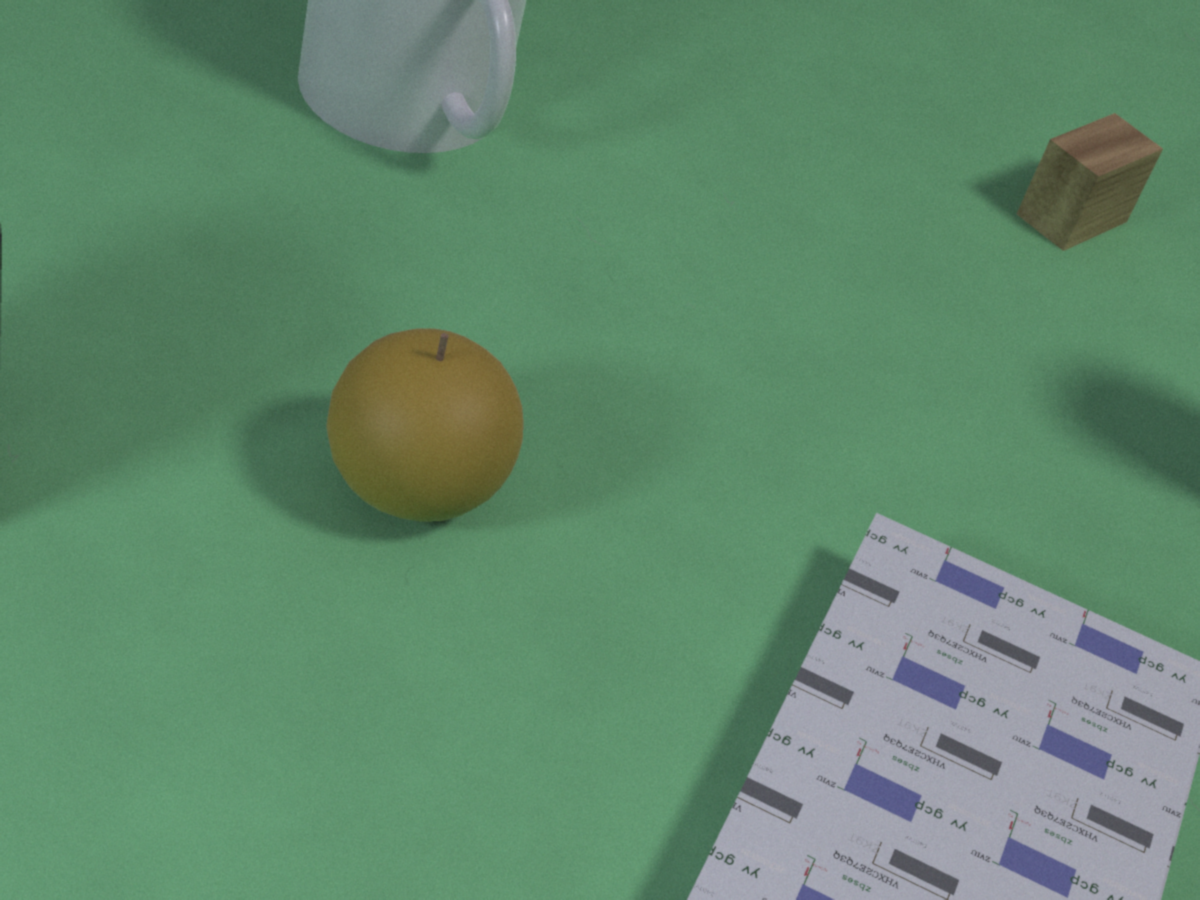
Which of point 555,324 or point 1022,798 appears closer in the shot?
point 1022,798

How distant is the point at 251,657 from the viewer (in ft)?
2.110

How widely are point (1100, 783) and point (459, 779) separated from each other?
0.203 m

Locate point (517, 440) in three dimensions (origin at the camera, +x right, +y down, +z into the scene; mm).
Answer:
(-27, -3, 682)

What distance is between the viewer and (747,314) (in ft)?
2.684

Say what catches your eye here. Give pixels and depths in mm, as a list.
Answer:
- mug (410, 69): 818 mm

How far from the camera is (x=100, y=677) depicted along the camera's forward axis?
625 millimetres

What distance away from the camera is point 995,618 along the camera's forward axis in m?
0.690

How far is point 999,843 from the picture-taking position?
62.2 centimetres

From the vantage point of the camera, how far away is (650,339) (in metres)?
0.794

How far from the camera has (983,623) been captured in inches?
27.07

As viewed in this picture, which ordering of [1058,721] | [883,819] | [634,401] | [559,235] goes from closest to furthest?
[883,819] < [1058,721] < [634,401] < [559,235]

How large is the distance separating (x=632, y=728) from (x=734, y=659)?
1.96 inches

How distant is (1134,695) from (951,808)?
0.297 feet

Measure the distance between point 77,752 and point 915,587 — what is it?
0.915 feet

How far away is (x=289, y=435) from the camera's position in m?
0.716

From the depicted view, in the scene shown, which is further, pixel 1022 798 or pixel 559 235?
pixel 559 235

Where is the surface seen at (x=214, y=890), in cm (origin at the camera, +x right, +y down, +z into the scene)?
(-10.9, 12.5, 58.1)
